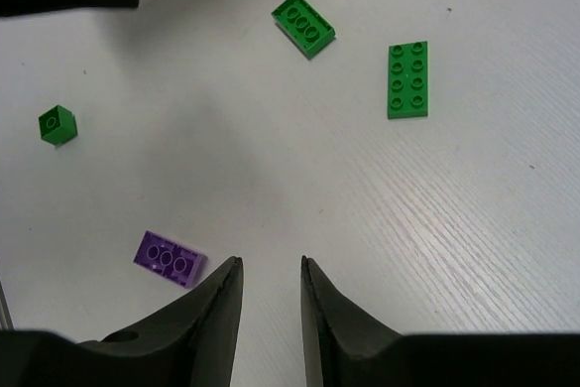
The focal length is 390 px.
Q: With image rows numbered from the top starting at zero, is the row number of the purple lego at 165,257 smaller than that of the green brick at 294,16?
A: no
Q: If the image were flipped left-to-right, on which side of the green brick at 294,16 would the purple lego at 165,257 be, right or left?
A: right
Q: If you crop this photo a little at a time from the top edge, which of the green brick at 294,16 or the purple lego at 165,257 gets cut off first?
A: the green brick
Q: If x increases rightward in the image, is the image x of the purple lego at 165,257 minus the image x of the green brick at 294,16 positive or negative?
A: negative
